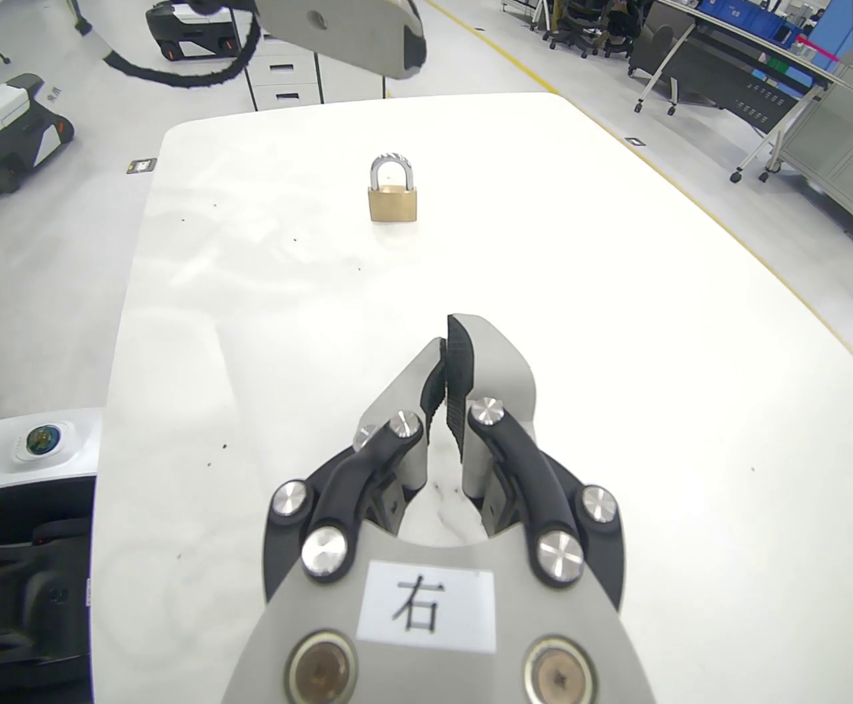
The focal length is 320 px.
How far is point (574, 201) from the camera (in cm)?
35.0
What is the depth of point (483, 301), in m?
0.261
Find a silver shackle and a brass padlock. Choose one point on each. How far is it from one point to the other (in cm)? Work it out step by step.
Silver shackle: at (380, 160), depth: about 27.4 cm
Brass padlock: at (392, 204), depth: about 30.0 cm
Offset in the image plane: about 3.0 cm
Depth offset = 30.0 - 27.4 = 2.6 cm
Total distance = sqrt(offset in the image plane^2 + depth offset^2) = sqrt(3.0^2 + 2.6^2) = 4.0 cm
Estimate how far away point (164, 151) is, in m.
0.380
